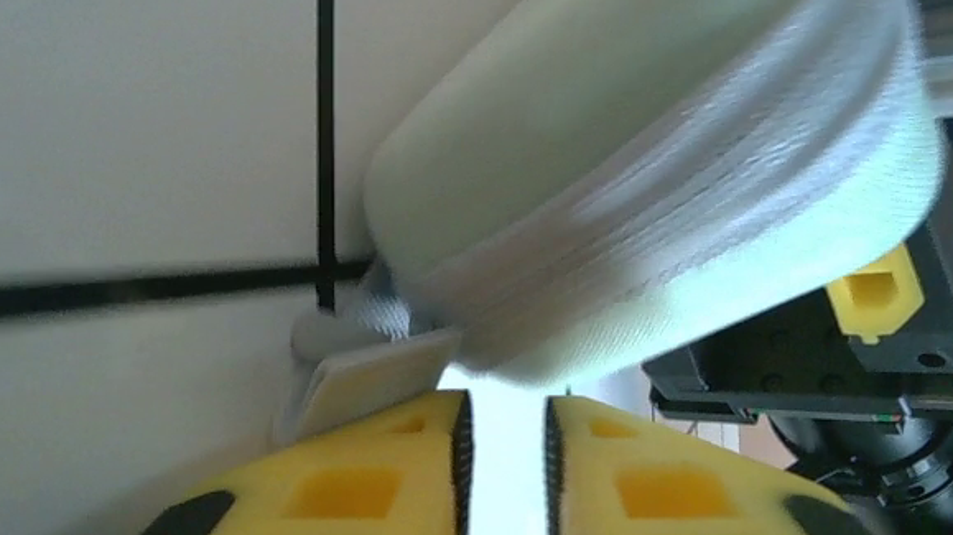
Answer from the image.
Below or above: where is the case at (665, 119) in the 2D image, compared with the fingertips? above
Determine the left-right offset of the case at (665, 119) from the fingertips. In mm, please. 18 mm to the right
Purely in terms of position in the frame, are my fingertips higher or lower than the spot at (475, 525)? higher
